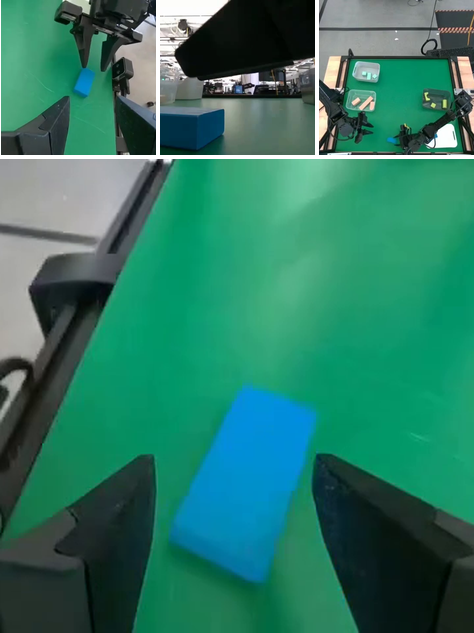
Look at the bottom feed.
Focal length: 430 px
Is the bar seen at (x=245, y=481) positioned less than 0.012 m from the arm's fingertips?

No

